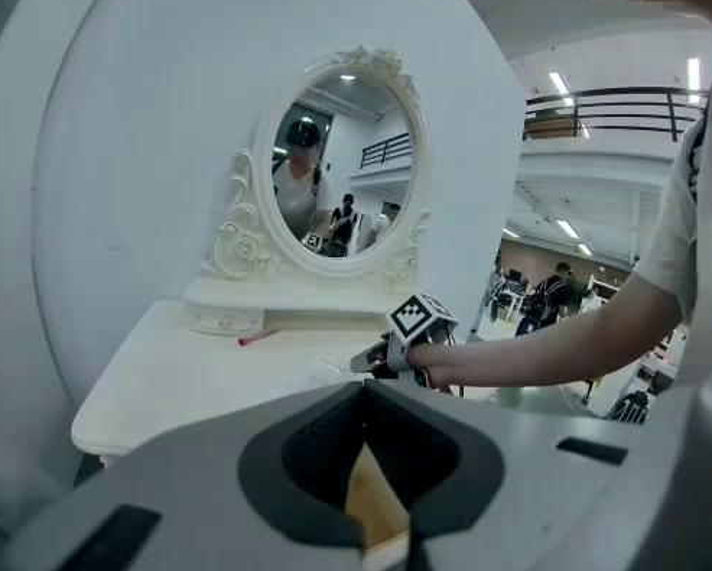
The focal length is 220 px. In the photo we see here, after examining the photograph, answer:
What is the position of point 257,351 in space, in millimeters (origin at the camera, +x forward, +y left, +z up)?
(450, 215, -148)

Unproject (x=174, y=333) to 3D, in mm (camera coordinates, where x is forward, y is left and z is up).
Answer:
(407, 408, -112)

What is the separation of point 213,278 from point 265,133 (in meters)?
0.39

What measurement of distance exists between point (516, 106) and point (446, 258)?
951 mm

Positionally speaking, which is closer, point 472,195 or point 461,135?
point 461,135

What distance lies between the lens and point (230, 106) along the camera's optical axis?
41.8 centimetres

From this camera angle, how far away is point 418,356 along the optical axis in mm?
308

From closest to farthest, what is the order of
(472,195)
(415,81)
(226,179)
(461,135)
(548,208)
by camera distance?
1. (226,179)
2. (415,81)
3. (461,135)
4. (472,195)
5. (548,208)

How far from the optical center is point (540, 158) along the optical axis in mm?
2072

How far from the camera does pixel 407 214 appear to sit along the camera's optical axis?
0.70 meters

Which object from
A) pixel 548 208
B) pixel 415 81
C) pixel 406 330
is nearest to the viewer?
pixel 406 330

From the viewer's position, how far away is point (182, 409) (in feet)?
0.84

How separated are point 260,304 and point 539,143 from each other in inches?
139.54

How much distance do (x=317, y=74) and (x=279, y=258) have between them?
0.51m

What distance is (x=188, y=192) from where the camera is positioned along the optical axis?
1.509ft

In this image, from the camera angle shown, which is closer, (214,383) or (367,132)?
(214,383)

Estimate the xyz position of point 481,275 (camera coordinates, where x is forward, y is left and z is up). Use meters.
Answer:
(1.002, -0.628, 0.045)

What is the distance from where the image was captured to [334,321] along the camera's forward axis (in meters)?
0.69

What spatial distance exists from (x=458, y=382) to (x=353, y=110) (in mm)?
733

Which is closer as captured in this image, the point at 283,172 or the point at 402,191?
the point at 283,172

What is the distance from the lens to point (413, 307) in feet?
1.07

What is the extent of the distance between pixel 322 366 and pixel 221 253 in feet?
1.22

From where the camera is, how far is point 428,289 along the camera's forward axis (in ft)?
2.80
